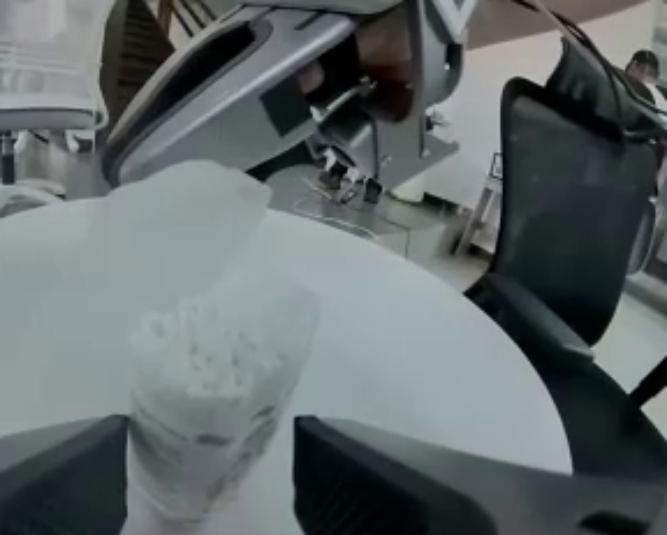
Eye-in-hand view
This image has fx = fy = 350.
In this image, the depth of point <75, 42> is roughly 697 millimetres.
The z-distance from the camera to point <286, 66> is 112 millimetres.
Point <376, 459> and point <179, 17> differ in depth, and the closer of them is point <376, 459>.
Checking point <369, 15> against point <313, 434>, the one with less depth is point <313, 434>.
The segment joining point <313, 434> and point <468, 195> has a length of 3461 millimetres.
